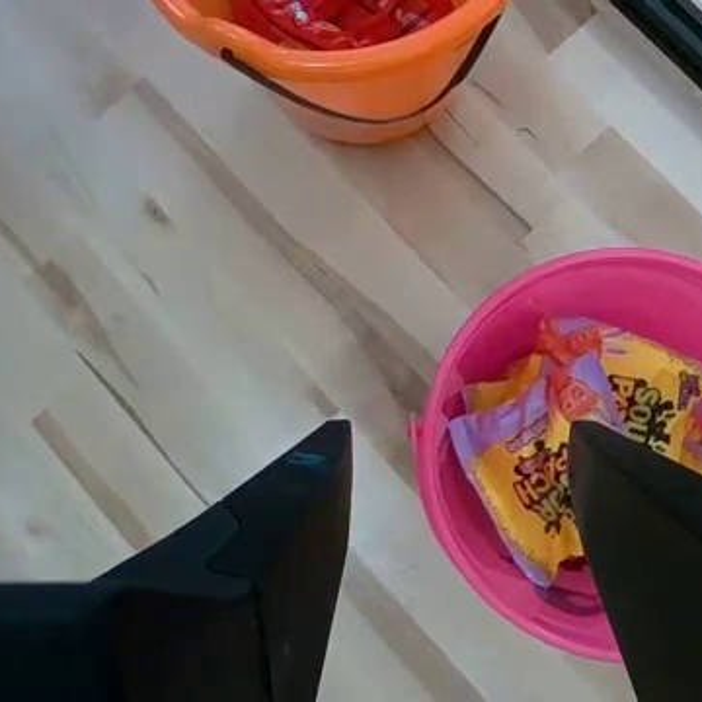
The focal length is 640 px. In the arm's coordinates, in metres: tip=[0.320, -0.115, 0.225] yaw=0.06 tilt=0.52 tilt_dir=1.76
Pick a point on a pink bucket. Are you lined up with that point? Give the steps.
Pink bucket: at (650, 291)
Going straight down, the gripper lands at: (470, 448)
Error right in the picture ≈ 0.071 m
Error up in the picture ≈ 0.062 m
Picture right, in the arm's axes = (cos(yaw), sin(yaw)) = (cos(0.06), sin(0.06)) = (0.998, 0.060)
Picture up, in the arm's axes = (-sin(yaw), cos(yaw)) = (-0.060, 0.998)
Move = error right * picture right + error up * picture up = 0.071 * (0.998, 0.060) + 0.062 * (-0.060, 0.998) = (0.067, 0.066) m
Goal = tip + move = (0.320, -0.115) + (0.067, 0.066) = (0.387, -0.049) m
Length of the move = sqrt(0.067^2 + 0.066^2) = 0.094 m
Lined up (within 0.02 m)? 0.094 >= 0.02, so no
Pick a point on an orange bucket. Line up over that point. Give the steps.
Orange bucket: at (361, 96)
Going straight down, the gripper lands at: (470, 448)
Error right in the picture ≈ -0.041 m
Error up in the picture ≈ 0.133 m
Picture right, in the arm's axes = (cos(yaw), sin(yaw)) = (cos(0.06), sin(0.06)) = (0.998, 0.060)
Picture up, in the arm's axes = (-sin(yaw), cos(yaw)) = (-0.060, 0.998)
Move = error right * picture right + error up * picture up = -0.041 * (0.998, 0.060) + 0.133 * (-0.060, 0.998) = (-0.049, 0.130) m
Goal = tip + move = (0.320, -0.115) + (-0.049, 0.130) = (0.271, 0.015) m
Length of the move = sqrt((-0.049)^2 + 0.130^2) = 0.139 m
Lined up to begin with (within 0.02 m)? 0.139 >= 0.02, so no
